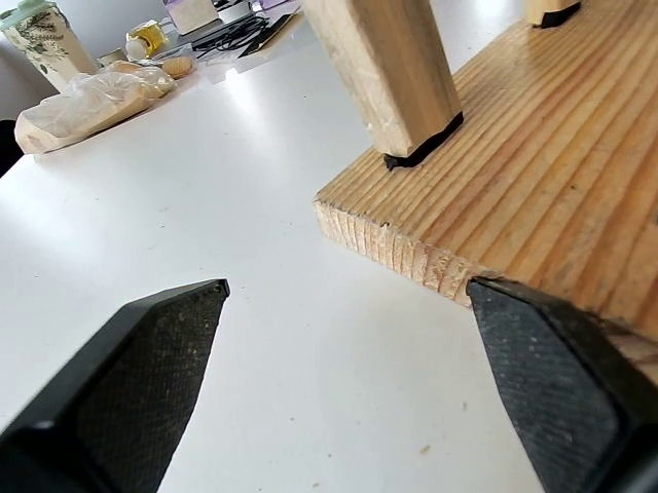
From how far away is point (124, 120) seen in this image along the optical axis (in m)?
0.444

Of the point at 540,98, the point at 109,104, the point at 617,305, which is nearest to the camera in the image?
the point at 617,305

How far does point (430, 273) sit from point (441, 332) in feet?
0.074

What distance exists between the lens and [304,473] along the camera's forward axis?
94 mm

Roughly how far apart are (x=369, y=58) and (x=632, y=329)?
4.65 inches

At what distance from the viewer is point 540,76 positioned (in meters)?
0.168

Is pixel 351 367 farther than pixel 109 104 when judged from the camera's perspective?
No

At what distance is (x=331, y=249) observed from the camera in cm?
16.0

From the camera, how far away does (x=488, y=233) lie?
0.360ft

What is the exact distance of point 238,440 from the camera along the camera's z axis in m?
0.105

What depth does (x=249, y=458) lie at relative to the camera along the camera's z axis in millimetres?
101

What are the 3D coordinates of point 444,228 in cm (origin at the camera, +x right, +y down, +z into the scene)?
(4.0, -1.4, 11.7)

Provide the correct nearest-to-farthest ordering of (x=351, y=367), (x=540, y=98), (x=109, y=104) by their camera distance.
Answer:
(x=351, y=367)
(x=540, y=98)
(x=109, y=104)

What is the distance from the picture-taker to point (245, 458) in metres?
0.101

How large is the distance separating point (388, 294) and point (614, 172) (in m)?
0.093

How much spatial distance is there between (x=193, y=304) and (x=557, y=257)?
10.8cm

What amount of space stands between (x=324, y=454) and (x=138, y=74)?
0.566 meters

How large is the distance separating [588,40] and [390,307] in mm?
205

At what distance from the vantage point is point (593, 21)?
19.7cm

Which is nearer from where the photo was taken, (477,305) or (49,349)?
(477,305)

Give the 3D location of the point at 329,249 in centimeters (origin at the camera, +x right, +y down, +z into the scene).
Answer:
(-0.5, -0.9, 16.0)

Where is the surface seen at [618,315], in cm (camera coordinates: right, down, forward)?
(7.4, 1.3, 8.2)

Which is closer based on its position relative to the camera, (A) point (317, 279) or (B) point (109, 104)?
(A) point (317, 279)
